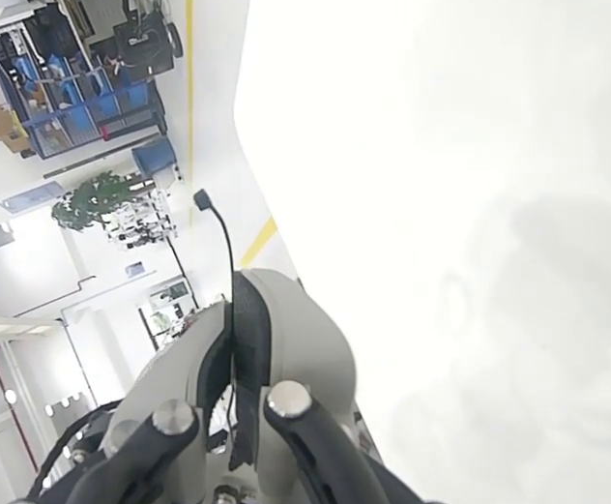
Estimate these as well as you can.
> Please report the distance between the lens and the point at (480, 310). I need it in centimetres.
29.3
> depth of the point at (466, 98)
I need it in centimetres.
24.7
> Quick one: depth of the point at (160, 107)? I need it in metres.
4.646
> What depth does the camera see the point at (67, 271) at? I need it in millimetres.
5917
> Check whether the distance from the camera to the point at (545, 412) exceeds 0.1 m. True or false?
true
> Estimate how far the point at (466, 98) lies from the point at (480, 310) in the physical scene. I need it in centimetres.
12.8
